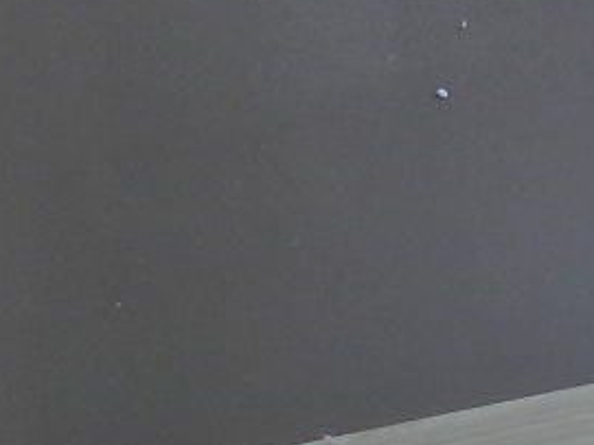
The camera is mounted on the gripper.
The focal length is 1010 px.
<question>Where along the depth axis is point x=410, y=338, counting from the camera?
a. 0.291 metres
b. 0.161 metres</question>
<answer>a</answer>
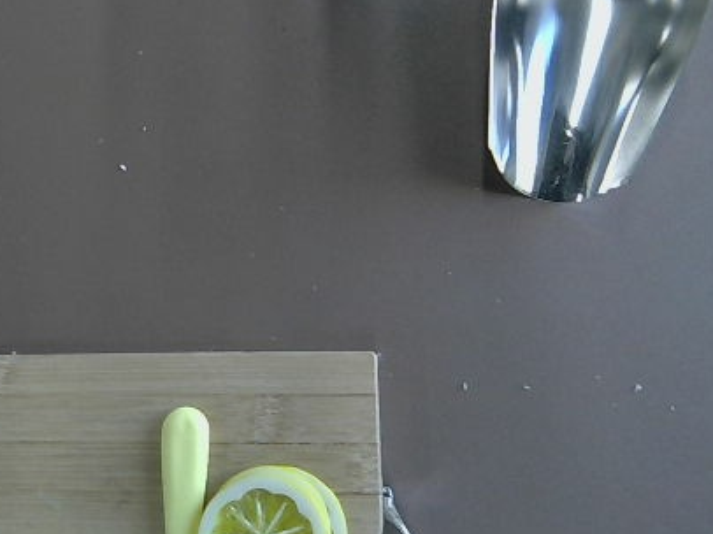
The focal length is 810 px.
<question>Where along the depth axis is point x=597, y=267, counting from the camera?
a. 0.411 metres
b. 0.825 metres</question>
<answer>a</answer>
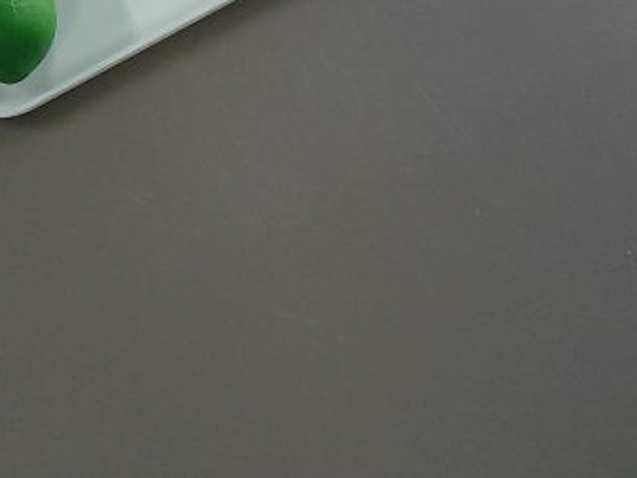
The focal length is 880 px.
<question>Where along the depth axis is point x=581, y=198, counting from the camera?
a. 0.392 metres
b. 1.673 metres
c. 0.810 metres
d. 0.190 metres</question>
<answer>a</answer>
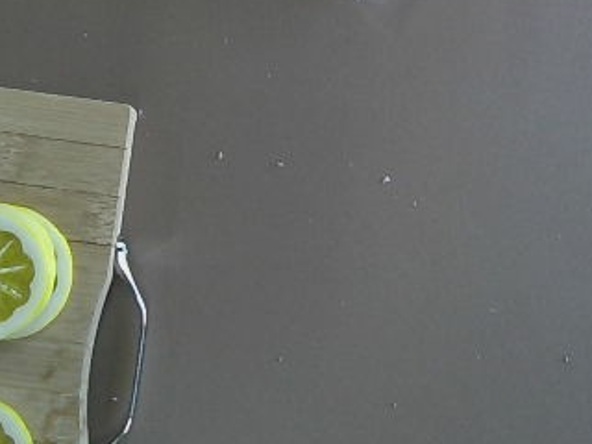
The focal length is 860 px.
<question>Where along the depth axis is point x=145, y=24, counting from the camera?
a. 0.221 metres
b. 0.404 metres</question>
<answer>b</answer>
